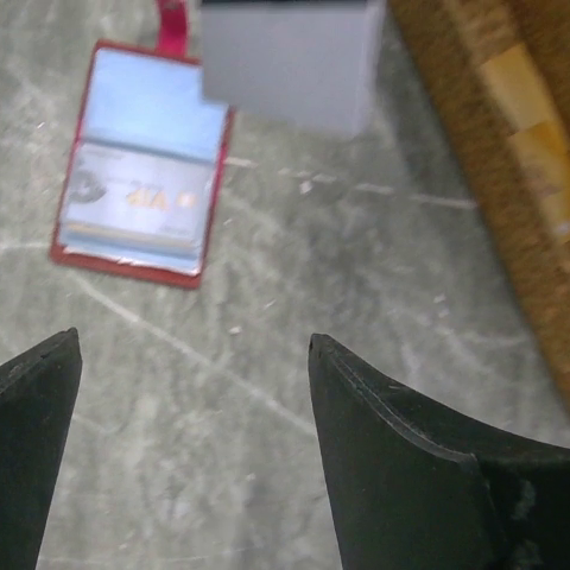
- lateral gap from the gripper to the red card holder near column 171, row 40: left by 2.4cm
